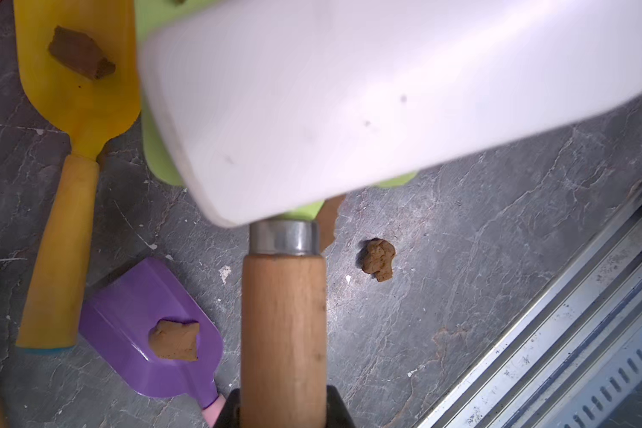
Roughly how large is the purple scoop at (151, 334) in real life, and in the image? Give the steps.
Real size: about 9.9 cm
Edge pixels: (110, 284), (209, 405)
Size in pixels = sqrt((209 - 110)^2 + (405 - 284)^2) = 156 px
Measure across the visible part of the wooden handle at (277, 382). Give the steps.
Real size: about 1.9 cm
Edge pixels: (241, 383), (326, 382)
Size in pixels = sqrt((326 - 241)^2 + (383 - 382)^2) = 85 px
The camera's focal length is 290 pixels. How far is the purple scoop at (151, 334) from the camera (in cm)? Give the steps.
Depth = focal length * real size / size in pixels = 290 * 9.9 / 156 = 18.4 cm
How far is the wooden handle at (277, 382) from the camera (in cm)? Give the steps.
Depth = focal length * real size / size in pixels = 290 * 1.9 / 85 = 6.5 cm
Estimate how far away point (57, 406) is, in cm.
19.9
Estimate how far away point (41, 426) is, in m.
0.200
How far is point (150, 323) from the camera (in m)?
0.191
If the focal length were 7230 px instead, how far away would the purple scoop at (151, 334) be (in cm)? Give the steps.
Depth = focal length * real size / size in pixels = 7230 * 9.9 / 156 = 458.8 cm
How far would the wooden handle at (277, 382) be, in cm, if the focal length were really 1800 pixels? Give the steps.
Depth = focal length * real size / size in pixels = 1800 * 1.9 / 85 = 40.2 cm
